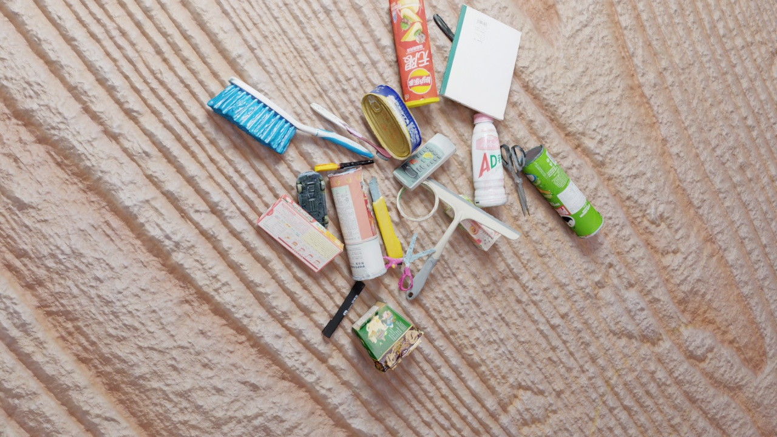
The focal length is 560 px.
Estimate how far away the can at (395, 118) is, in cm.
109.2
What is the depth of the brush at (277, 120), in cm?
105.4
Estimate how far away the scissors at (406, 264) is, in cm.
114.4
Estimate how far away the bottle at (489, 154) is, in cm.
117.6
